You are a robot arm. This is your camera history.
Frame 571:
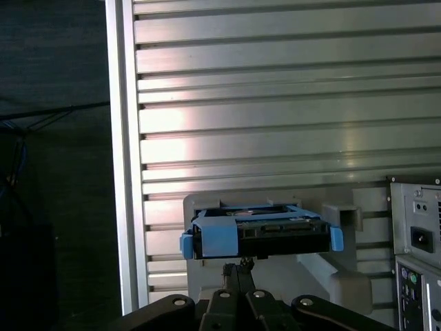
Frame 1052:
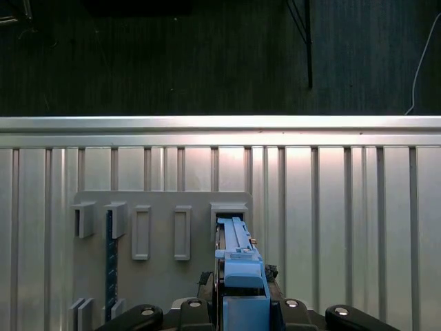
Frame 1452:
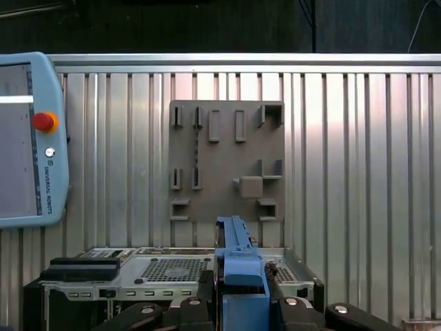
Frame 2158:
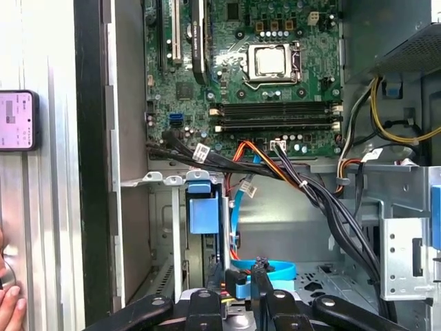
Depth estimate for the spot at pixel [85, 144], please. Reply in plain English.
It's roughly 7.4 in from the lens.

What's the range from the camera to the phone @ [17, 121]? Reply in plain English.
14.0 in from the camera.

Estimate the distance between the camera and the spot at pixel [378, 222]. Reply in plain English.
Estimated at 13.7 in.

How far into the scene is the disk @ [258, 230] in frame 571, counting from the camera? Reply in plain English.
That's 7.9 in.

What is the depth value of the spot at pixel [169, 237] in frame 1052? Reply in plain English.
Depth: 12.2 in.

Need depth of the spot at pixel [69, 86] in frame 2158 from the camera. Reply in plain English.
Estimated at 14.4 in.

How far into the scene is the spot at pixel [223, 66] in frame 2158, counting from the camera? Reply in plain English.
About 13.6 in.

